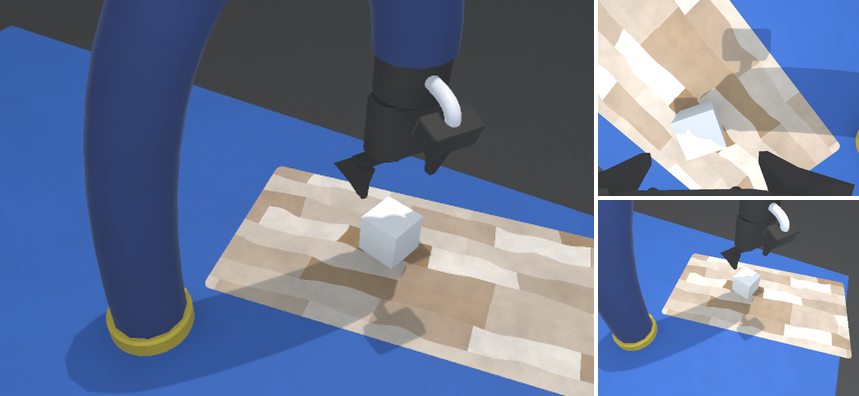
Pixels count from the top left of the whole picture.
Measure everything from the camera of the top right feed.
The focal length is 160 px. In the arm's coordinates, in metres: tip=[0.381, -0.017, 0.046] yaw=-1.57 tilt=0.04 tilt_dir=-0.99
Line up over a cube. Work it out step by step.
Cube: pixel (699, 130)
Spot straight below the gripper: (707, 125)
Gap right in the image: about -0.009 m
Gap up in the image: about -0.006 m
Image right, in the arm's axes = (cos(yaw), sin(yaw)) = (cos(-1.57), sin(-1.57)) = (0.001, -1.000)
Image up, in the arm's axes = (-sin(yaw), cos(yaw)) = (1.000, 0.001)
Move = gap right * image right + gap up * image up = -0.009 * (0.001, -1.000) + (-0.006) * (1.000, 0.001) = (-0.006, 0.009) m
Goal = tip + move = (0.381, -0.017) + (-0.006, 0.009) = (0.375, -0.008) m
Distance to move = sqrt((-0.006)^2 + 0.009^2) = 0.011 m
Lined up before moving (within 0.02 m)? 0.011 < 0.02, so yes
